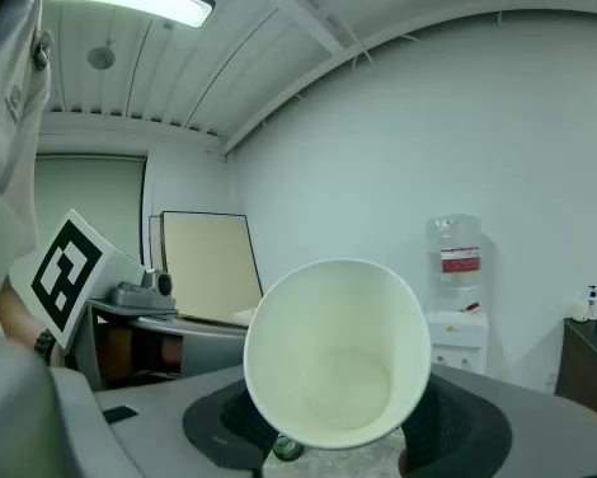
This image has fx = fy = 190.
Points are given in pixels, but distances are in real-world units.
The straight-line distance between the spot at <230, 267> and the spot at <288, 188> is 0.99 m.
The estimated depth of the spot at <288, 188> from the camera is 1.75 m.
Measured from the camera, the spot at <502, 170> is 0.61 m away.
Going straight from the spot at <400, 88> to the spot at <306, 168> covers 0.93 m.
